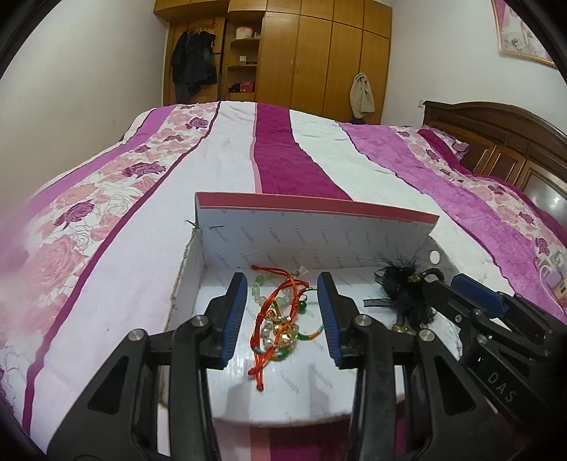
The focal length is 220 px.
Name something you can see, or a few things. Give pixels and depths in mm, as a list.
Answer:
- bed (319, 149): 781 mm
- white box (312, 241): 222 mm

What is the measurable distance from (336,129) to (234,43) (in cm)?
230.1

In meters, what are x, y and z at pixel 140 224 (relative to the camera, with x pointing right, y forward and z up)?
(-0.195, 0.261, 0.002)

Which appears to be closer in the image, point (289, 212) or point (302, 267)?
point (289, 212)

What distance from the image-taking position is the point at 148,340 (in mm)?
64

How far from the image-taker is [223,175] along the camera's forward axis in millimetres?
445

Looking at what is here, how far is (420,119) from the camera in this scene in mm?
1628

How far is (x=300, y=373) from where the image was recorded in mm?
137

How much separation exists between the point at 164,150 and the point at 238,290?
641 millimetres

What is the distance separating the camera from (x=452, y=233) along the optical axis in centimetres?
33.7

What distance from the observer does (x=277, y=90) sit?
6.958ft

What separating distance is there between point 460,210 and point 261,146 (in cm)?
66.6

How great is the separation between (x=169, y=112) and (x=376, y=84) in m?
2.417

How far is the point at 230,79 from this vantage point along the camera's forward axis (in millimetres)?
2353

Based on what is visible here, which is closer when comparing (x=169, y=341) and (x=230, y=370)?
(x=169, y=341)

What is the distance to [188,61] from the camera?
6.645 feet

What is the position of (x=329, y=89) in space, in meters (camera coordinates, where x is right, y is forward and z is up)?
(0.574, 2.139, 1.591)

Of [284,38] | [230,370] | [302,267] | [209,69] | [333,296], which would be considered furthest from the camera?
[209,69]
